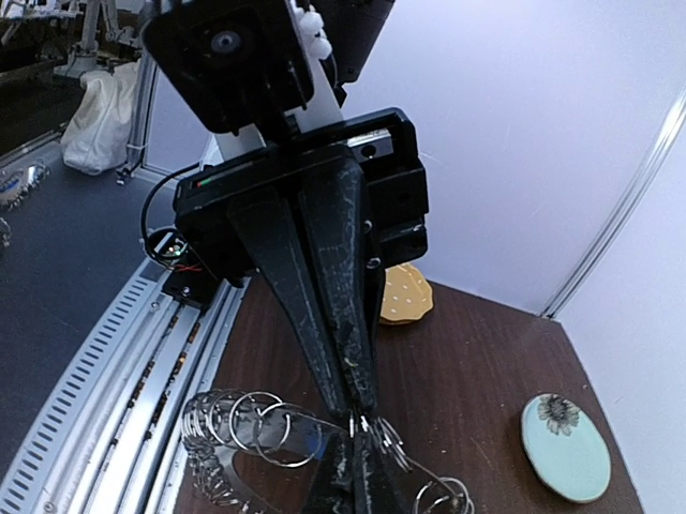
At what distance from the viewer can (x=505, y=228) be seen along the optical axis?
2.357 feet

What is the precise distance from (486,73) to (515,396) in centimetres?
54.8

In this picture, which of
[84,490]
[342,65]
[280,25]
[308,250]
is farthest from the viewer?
[84,490]

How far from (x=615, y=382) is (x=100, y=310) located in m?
0.879

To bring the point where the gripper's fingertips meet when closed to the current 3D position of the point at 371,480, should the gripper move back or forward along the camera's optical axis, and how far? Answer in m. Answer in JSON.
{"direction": "back", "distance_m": 0.025}

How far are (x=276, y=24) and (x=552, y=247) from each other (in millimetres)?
822

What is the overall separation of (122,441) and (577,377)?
76.8cm

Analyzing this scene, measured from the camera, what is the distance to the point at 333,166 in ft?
0.391

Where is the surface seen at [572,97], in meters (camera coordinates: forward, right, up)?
(0.559, 0.429, 0.297)

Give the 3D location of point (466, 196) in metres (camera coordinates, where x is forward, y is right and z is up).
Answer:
(0.684, 0.234, 0.112)

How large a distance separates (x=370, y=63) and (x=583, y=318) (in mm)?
708

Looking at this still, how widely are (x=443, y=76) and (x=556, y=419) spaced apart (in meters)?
0.606

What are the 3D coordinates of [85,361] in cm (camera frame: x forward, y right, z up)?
(31.1, -28.3, -11.6)

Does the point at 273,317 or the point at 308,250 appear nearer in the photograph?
the point at 308,250

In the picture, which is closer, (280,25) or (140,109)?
(280,25)

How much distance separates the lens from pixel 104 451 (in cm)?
25.2

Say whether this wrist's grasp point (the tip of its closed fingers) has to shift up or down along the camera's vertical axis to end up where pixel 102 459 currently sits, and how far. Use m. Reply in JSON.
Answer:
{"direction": "down", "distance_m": 0.135}

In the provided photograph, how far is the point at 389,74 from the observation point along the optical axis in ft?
1.853

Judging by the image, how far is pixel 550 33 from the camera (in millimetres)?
496

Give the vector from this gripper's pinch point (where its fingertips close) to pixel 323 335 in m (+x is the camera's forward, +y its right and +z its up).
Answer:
(0.009, -0.009, 0.032)

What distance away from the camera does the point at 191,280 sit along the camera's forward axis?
1.507ft

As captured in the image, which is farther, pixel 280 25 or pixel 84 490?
pixel 84 490

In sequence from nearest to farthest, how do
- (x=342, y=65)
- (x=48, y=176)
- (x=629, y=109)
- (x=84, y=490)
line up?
(x=342, y=65), (x=84, y=490), (x=48, y=176), (x=629, y=109)

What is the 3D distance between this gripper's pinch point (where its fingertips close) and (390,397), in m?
0.375

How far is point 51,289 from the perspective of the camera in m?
0.353

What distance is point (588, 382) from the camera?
611 mm

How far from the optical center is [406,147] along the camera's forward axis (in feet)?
0.448
